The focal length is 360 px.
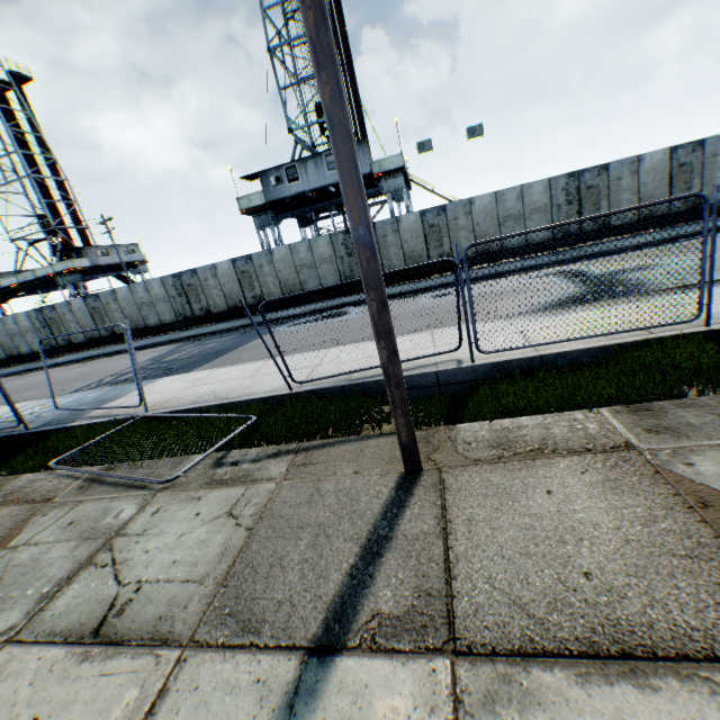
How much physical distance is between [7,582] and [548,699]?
5417 mm

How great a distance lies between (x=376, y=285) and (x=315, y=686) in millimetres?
3100

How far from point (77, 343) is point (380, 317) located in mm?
29027

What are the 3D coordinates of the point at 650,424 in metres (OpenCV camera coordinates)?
(3.25, 0.72, 4.02)

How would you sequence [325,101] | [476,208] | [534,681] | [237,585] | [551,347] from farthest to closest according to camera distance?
[476,208], [551,347], [237,585], [325,101], [534,681]

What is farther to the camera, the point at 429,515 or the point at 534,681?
the point at 429,515

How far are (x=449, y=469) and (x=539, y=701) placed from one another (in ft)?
7.13

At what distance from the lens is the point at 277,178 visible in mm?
21984

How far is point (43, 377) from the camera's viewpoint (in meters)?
19.0

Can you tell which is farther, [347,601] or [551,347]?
[551,347]

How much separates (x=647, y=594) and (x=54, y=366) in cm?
2840

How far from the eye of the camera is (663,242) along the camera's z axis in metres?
14.5

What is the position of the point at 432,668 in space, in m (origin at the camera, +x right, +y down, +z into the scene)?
(0.46, 1.97, 2.30)

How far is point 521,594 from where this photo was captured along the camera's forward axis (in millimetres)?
2605

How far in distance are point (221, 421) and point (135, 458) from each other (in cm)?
155

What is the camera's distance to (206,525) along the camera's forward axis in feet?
13.6

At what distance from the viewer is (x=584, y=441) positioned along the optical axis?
402 centimetres

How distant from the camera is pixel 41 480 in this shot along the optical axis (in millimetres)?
6352

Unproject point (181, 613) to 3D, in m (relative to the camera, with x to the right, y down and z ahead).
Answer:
(-1.54, 2.20, 3.12)

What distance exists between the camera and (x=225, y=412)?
752 centimetres

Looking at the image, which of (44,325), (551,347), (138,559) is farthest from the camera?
(44,325)

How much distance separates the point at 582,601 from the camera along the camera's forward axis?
2469 mm

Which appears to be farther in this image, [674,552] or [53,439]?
[53,439]
